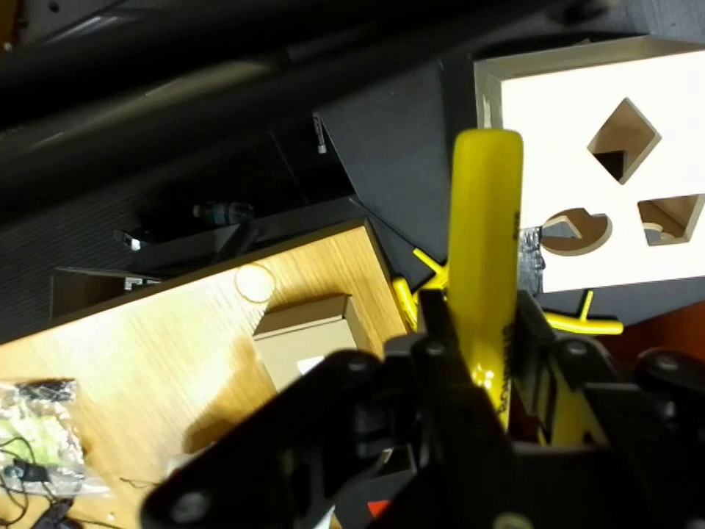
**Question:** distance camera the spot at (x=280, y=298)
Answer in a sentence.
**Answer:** From the look of it, the spot at (x=280, y=298) is 0.504 m from the camera.

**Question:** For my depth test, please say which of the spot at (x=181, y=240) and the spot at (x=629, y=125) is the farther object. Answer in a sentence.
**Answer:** Of the spot at (x=181, y=240) and the spot at (x=629, y=125), the one with the larger depth is the spot at (x=181, y=240).

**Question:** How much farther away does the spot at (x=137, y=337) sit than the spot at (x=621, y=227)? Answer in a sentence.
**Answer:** The additional distance from the camera to the spot at (x=137, y=337), beyond the spot at (x=621, y=227), is 0.208 m.

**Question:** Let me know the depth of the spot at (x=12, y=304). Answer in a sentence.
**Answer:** Along the camera's viewing axis, the spot at (x=12, y=304) is 1.410 m out.

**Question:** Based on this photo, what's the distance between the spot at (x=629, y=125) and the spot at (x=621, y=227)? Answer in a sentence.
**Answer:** The Euclidean distance from the spot at (x=629, y=125) to the spot at (x=621, y=227) measures 0.066 m.

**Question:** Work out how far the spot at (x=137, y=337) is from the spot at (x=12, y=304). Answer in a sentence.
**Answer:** The distance of the spot at (x=137, y=337) from the spot at (x=12, y=304) is about 1.088 m.

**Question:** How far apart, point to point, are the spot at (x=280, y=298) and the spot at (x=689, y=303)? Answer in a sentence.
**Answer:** The distance separating the spot at (x=280, y=298) and the spot at (x=689, y=303) is roughly 0.388 m.

